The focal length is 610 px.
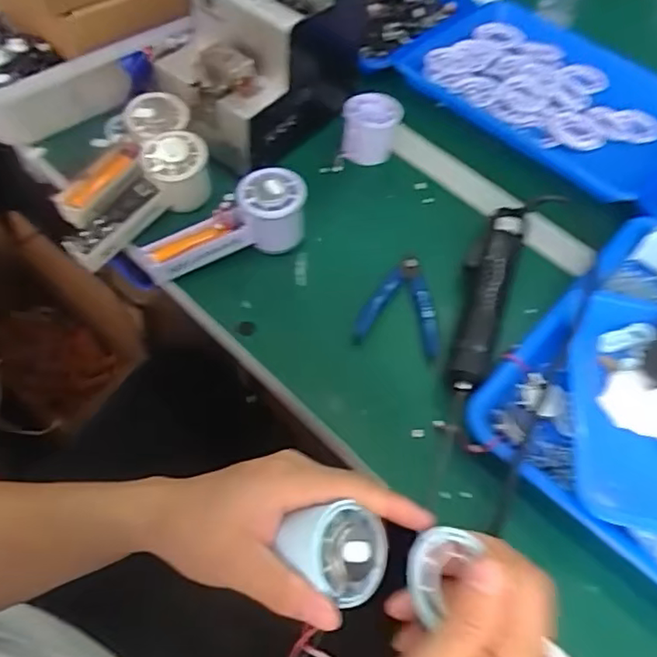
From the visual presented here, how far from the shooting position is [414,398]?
0.507 m

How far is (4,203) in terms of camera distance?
3.638ft

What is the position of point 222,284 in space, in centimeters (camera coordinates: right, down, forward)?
(-9.6, -4.0, 54.8)

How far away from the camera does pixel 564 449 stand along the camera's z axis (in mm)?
483

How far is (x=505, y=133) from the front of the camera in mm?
714

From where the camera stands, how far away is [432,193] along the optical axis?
0.651 meters

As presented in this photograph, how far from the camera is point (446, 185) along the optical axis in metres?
0.662

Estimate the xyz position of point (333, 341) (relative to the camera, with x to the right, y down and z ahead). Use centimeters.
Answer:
(0.5, 1.1, 54.1)

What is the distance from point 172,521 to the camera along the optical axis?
358 mm

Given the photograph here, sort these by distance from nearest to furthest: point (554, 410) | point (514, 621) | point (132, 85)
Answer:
point (514, 621)
point (554, 410)
point (132, 85)

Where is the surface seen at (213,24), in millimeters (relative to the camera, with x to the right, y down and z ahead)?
(-112, -296, 591)

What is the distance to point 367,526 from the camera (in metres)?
0.345

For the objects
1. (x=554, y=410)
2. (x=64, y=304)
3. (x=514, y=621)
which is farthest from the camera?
(x=64, y=304)

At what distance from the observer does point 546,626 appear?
0.285 meters

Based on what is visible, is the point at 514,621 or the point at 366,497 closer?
the point at 514,621

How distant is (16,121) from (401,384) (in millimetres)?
497

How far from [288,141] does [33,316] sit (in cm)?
93.6

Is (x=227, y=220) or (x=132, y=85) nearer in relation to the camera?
(x=227, y=220)

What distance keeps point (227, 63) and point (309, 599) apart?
464mm

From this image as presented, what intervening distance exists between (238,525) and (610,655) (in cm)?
27.8

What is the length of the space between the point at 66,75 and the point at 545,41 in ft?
2.050

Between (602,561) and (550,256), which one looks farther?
(550,256)

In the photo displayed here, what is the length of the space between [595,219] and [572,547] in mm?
381
